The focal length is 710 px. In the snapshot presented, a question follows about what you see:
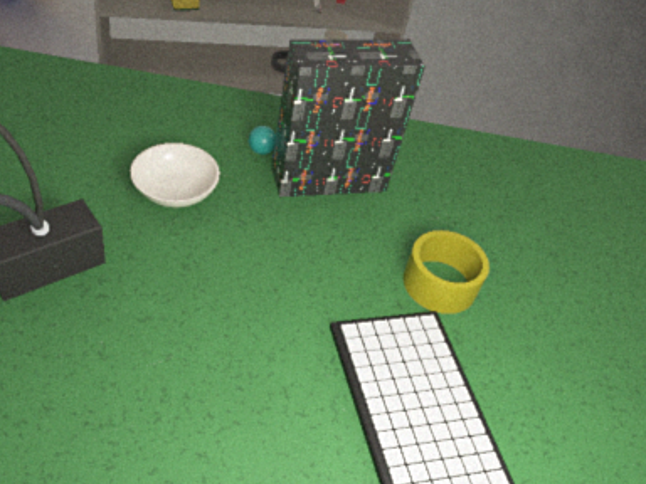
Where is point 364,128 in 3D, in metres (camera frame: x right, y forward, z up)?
(0.051, 0.890, 0.142)

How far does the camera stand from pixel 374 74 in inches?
32.75

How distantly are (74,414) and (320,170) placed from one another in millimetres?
433

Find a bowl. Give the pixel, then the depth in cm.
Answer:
[174,173], 93.7 cm

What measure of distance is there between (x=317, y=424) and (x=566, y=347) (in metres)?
0.322

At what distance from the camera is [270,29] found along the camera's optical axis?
111.15 inches

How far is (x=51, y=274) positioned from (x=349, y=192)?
1.335ft

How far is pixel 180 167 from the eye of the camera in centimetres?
94.3

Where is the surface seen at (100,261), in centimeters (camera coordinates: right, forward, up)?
(-26.1, 80.8, -2.3)

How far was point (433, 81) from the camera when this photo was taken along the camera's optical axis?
274.0 centimetres

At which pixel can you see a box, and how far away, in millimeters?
(344, 115), 866 millimeters

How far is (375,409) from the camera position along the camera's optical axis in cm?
72.8

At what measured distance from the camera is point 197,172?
0.939 metres

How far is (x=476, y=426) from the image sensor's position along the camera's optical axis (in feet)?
2.412

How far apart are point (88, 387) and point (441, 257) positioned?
456 millimetres

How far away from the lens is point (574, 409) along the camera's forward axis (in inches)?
31.15
